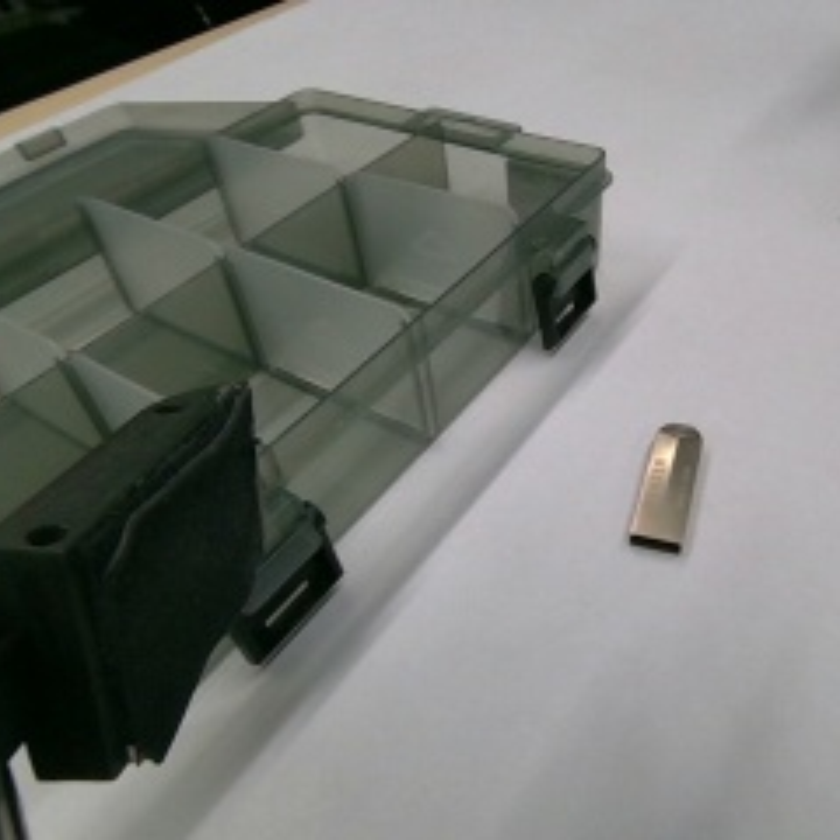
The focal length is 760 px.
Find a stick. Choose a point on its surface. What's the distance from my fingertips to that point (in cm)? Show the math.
Where the fingertips would meet: pixel (593, 433), depth ≈ 11.2 cm
Stick: pixel (659, 484), depth ≈ 18.6 cm
Forward = object depth - fingertip depth = 18.6 - 11.2 = 7.4 cm
Right of the fingertips ≈ 2.3 cm
Down from the fingertips ≈ 1.4 cm
Distance = √(forward² + right² + down²) = √(7.4² + 2.3² + 1.4²) = 7.9 cm
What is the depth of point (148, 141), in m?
0.341
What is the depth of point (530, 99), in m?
0.370
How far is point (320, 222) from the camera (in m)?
0.227
